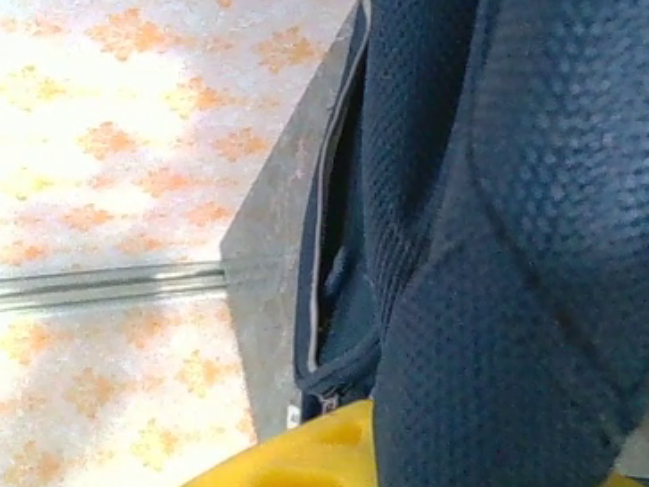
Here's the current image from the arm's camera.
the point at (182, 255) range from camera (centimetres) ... 90
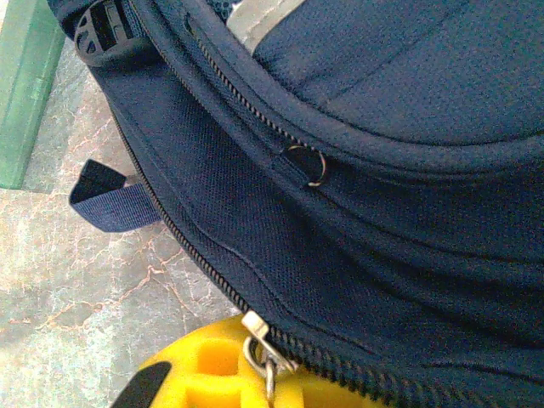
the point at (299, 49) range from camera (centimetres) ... 8
